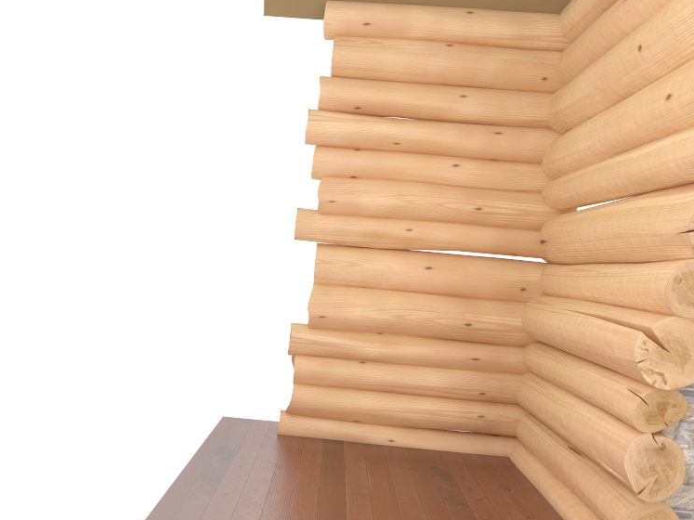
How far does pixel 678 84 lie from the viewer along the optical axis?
502 centimetres

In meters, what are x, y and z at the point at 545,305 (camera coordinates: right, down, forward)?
(1.78, 0.42, 7.51)

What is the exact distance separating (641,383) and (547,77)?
3.77 metres

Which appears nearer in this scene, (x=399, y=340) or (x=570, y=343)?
(x=570, y=343)

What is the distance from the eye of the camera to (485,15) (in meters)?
8.24

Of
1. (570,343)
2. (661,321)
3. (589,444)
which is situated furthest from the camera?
(570,343)

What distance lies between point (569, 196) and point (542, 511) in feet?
9.03

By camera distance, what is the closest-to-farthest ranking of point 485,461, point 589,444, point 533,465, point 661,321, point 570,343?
point 661,321, point 589,444, point 570,343, point 533,465, point 485,461

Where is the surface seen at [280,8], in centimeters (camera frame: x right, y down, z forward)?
(-68, -253, 837)

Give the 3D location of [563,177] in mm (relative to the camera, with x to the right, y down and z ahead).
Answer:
(1977, -749, 7707)

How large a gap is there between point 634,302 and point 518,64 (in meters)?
3.30

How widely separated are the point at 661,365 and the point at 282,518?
8.70 feet

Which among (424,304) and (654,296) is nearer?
(654,296)

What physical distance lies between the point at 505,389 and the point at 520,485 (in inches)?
51.7

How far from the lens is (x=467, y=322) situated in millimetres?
8196

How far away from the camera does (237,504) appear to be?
579 cm

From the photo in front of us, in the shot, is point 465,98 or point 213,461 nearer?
point 213,461

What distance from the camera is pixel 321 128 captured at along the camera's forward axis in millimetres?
8175

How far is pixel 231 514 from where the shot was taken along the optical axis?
555 centimetres

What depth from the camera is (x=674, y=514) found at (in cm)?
520

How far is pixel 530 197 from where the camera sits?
8.28 metres

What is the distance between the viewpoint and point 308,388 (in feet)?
27.2

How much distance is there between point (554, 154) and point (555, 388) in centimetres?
218
